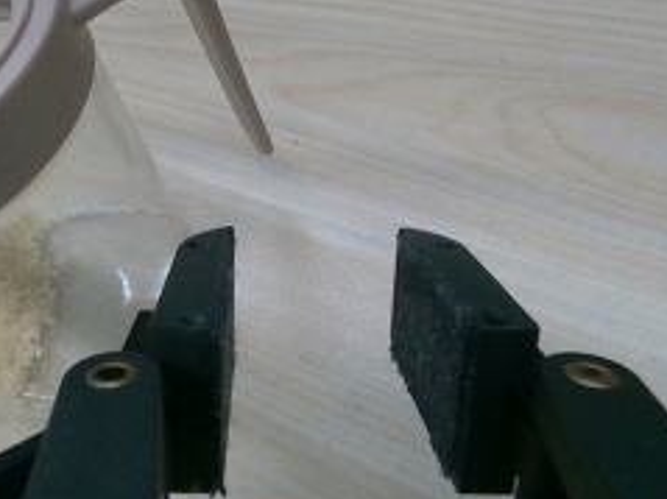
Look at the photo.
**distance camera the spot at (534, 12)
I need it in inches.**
8.8 inches

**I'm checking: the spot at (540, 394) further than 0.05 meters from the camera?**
yes

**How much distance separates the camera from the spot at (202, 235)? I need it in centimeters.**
10.4 centimeters

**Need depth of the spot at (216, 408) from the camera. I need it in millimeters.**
75 millimeters

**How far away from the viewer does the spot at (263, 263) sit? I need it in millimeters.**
179 millimeters

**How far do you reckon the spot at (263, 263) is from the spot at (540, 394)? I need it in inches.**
4.5 inches

